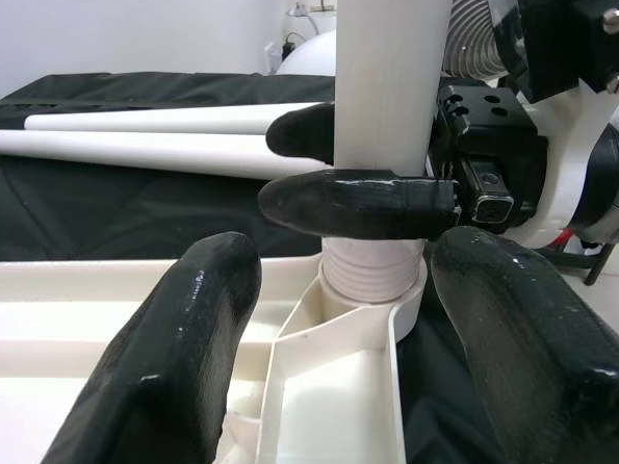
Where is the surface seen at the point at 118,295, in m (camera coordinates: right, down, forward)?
(-0.111, 0.038, 0.242)

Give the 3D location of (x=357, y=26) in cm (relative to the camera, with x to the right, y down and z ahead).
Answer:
(1.6, -6.9, 14.1)

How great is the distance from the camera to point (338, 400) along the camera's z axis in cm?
18.8

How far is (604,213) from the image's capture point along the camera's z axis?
167 mm

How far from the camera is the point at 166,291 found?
0.07 meters

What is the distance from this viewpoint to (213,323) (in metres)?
0.07

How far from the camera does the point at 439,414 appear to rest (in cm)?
18.5

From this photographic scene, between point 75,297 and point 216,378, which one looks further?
point 75,297

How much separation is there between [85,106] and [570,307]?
54.4 centimetres

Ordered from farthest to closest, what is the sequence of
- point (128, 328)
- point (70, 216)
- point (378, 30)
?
point (70, 216) > point (378, 30) > point (128, 328)

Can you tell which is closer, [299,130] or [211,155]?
[299,130]

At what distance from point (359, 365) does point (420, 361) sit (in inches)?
1.21

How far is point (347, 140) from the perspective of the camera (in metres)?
0.16

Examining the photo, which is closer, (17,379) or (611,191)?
(611,191)

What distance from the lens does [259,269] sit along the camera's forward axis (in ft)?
0.33

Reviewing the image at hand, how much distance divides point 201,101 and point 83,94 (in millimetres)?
173

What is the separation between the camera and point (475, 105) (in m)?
0.16

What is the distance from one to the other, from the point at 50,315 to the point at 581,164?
0.27 metres

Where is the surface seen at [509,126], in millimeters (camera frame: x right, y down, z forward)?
(72, -38, 151)

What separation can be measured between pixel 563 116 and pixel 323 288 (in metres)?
0.13

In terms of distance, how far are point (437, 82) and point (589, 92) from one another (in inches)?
1.88

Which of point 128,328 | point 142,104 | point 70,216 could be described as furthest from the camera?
point 142,104

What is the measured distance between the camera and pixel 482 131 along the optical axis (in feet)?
0.49
